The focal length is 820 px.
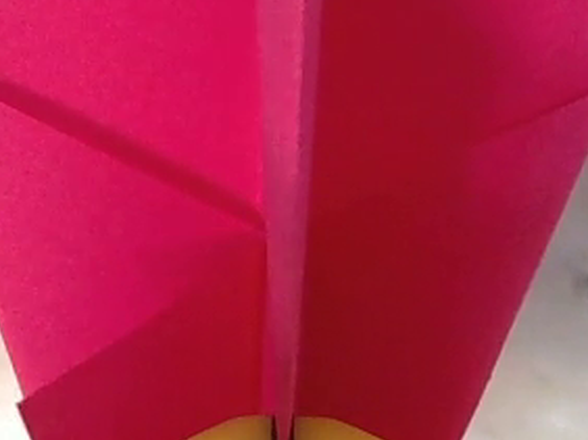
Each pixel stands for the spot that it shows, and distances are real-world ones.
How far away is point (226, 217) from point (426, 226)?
0.030m

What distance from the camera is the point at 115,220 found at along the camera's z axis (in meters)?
0.117

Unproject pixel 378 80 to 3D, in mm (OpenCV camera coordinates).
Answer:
(12, -20, 117)

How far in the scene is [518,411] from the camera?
0.158 m

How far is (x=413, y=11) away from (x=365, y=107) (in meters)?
0.016

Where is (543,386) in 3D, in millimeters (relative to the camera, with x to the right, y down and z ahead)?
(47, 31, 157)

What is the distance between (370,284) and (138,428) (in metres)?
0.041

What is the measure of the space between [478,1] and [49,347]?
0.270 ft

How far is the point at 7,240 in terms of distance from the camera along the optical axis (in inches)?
4.70

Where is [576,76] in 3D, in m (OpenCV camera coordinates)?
(0.044, -0.023, 0.127)

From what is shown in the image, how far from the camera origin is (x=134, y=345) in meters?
0.122

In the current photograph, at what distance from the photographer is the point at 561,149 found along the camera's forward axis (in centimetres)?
12.9

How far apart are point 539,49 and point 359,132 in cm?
3.2

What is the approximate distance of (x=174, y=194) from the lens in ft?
0.381

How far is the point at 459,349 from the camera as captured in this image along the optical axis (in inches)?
5.01

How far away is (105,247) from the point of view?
118 mm

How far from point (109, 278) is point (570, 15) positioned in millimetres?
80

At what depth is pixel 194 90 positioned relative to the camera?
11.5 cm
